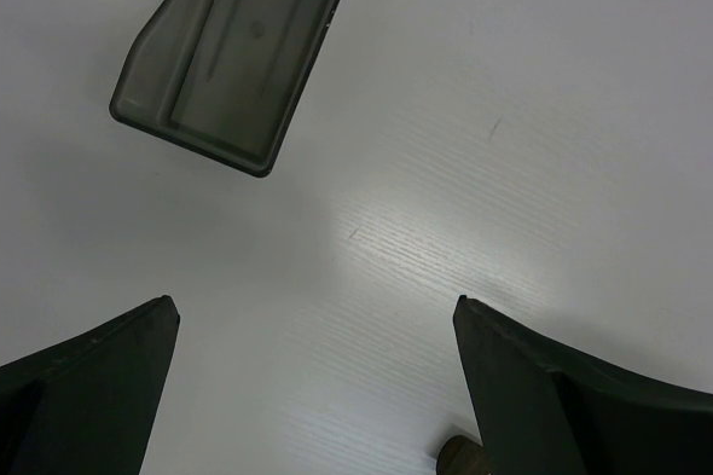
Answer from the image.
**how much distance between gripper fingers and the small brown block
Measure in cm. Digits only.**
23.1

